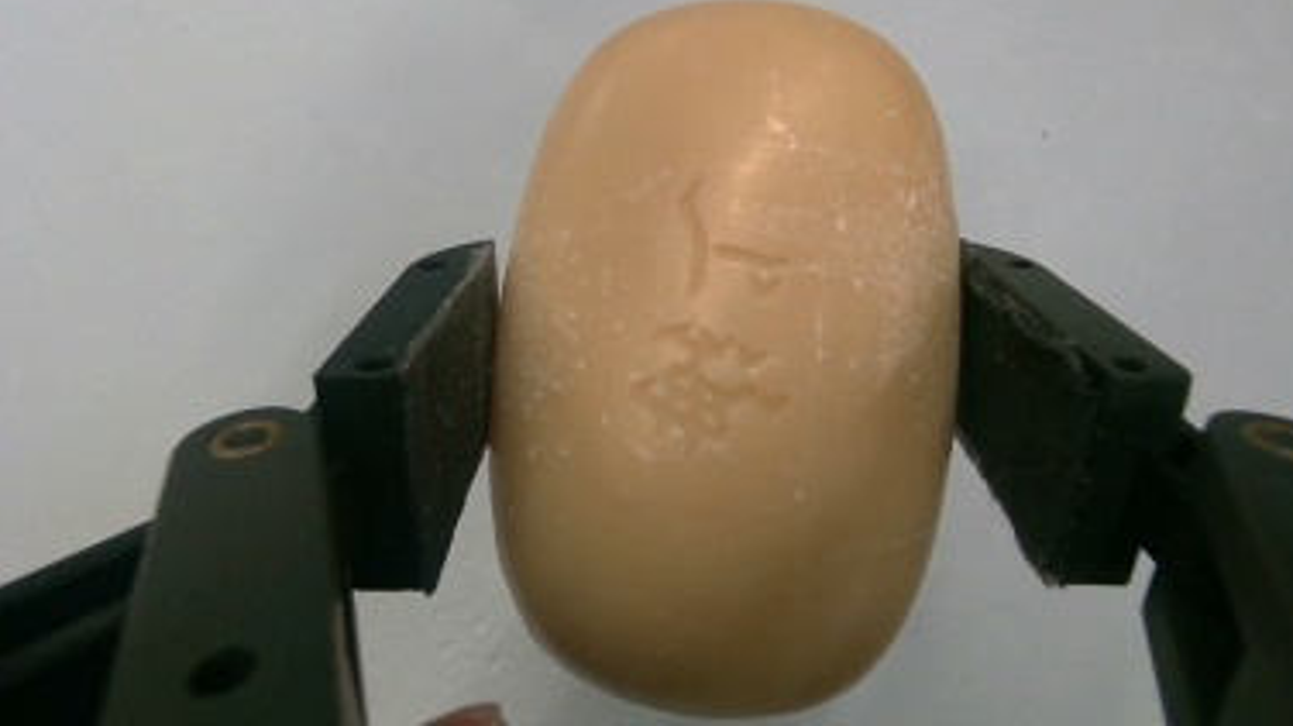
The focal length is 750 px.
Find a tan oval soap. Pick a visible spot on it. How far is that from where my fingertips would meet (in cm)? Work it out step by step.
Where the fingertips would meet: pixel (703, 281), depth ≈ 10.8 cm
Tan oval soap: pixel (727, 328), depth ≈ 7.7 cm
Ahead = object depth - fingertip depth = 7.7 - 10.8 = -3.1 cm
Right of the fingertips ≈ 0.1 cm
Down from the fingertips ≈ 0.6 cm
Straight-line distance = √(ahead² + right² + down²) = √((-3.1)² + 0.1² + 0.6²) = 3.2 cm
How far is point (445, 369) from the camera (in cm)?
8.1
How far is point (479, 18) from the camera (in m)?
0.216
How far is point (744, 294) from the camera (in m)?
0.077
